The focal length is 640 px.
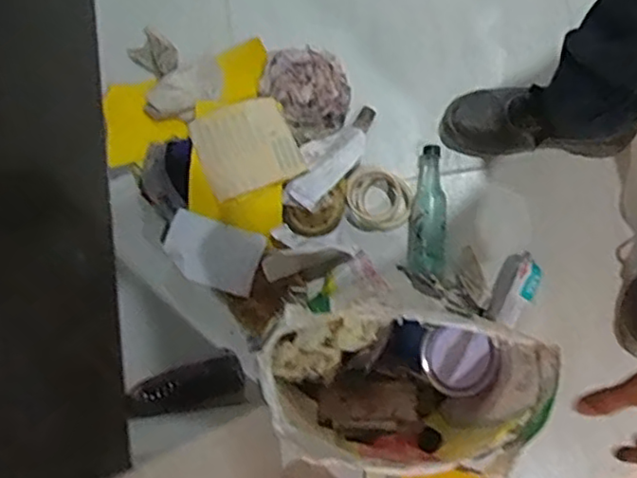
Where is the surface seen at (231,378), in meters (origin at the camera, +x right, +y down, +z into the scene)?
(-0.146, 0.235, 1.070)

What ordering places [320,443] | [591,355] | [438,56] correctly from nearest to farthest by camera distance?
[320,443] < [591,355] < [438,56]

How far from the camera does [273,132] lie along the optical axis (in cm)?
109.1

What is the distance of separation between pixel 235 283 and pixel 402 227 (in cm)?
30.4

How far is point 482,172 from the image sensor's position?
3.629ft

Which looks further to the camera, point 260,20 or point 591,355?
point 260,20

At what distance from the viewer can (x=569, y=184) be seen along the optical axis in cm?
109.5

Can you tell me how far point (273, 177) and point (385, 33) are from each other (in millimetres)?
364

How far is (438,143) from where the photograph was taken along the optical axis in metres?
1.116

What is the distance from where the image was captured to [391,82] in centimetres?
114.5

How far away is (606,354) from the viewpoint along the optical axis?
102.6 centimetres

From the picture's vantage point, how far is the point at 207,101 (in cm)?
115.0

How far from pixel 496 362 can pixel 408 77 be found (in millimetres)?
572

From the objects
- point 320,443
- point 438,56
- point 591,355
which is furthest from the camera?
point 438,56

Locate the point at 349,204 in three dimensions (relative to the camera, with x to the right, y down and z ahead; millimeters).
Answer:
(53, -59, 1085)

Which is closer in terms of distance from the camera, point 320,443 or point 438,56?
point 320,443

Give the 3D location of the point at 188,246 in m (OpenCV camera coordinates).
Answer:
(-0.220, 0.012, 1.074)

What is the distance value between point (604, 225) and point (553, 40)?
34.3cm

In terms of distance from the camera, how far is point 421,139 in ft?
3.668

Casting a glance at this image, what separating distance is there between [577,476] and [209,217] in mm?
733

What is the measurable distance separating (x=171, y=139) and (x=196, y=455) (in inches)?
21.08

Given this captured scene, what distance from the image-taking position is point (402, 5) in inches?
47.48
